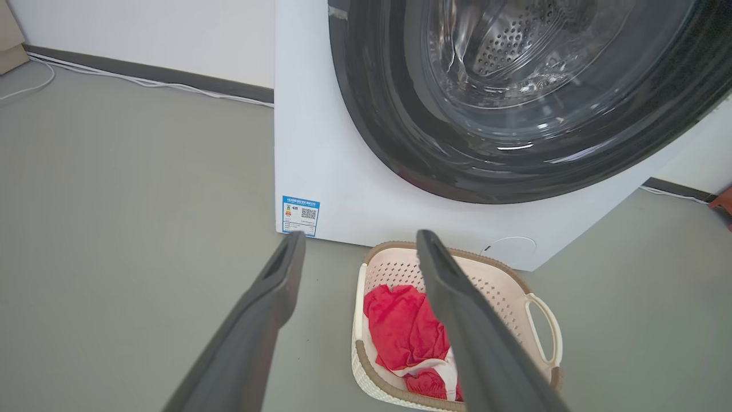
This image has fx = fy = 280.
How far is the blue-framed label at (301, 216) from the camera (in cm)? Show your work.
Real size ≈ 6.6 cm
Endpoints: (282, 214), (317, 219)
Size in the image = √((317 - 282)² + (219 - 214)²) = 35 px
Depth = focal length × real size / size in the image = 280 × 6.6 / 35 = 52.8 cm
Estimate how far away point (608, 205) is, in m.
0.468
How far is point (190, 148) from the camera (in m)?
0.698
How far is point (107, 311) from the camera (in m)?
0.410
